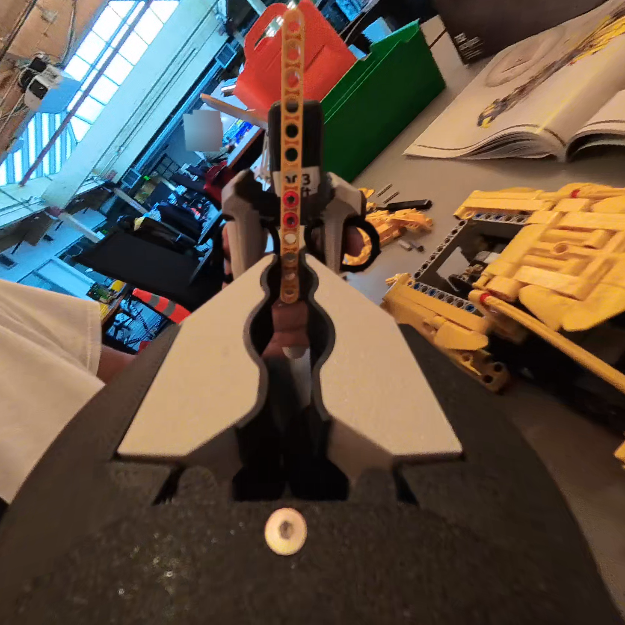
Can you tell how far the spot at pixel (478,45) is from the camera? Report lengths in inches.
18.9in

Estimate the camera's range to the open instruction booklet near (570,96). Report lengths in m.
0.264m

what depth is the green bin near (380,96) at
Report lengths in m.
0.517m

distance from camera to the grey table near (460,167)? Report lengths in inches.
14.7in

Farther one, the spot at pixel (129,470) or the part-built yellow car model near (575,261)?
the part-built yellow car model near (575,261)

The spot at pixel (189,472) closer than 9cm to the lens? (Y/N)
Y

